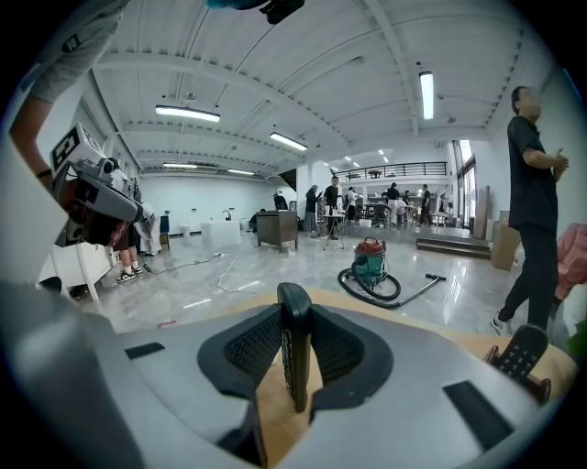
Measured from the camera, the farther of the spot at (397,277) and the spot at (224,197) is the spot at (224,197).
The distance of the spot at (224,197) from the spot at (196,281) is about 5.14 metres.
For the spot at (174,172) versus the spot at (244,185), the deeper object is the spot at (244,185).
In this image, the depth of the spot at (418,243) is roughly 2.51 metres.
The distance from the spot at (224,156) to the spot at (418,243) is 6.32 metres.
